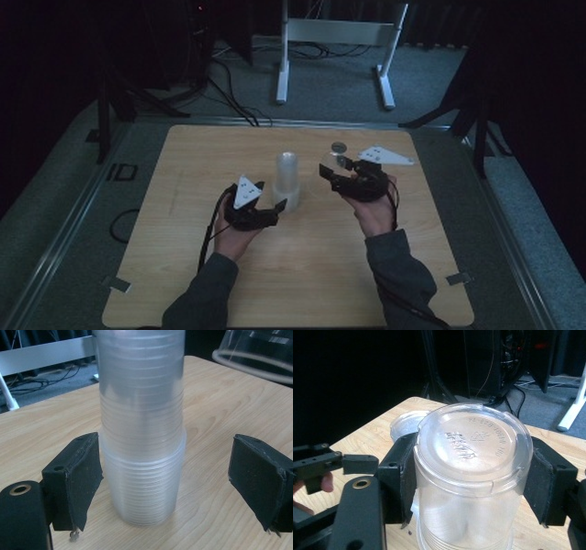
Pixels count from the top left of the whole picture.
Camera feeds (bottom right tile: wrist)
Question: Estimate how far the single upturned cup at x=472, y=468 lies from the point at x=468, y=354 in the physical scene.
Answer: 64.3 in.

Question: Next: the point at x=374, y=375 or the single upturned cup at x=472, y=468, which is closer to the camera?
Answer: The single upturned cup at x=472, y=468.

Question: What depth would a depth sensor at the camera report for the point at x=468, y=354?
Answer: 60.7 in.

Question: Judging by depth only, is the point at x=429, y=404 nearer to the viewer than the point at x=532, y=517?
Answer: No.

Question: Note to self: check how much farther the point at x=326, y=366 is from the camera than the point at x=365, y=435.
Answer: 19.6 in.

Question: distance from camera to the point at x=571, y=381?
Answer: 69.8 in.

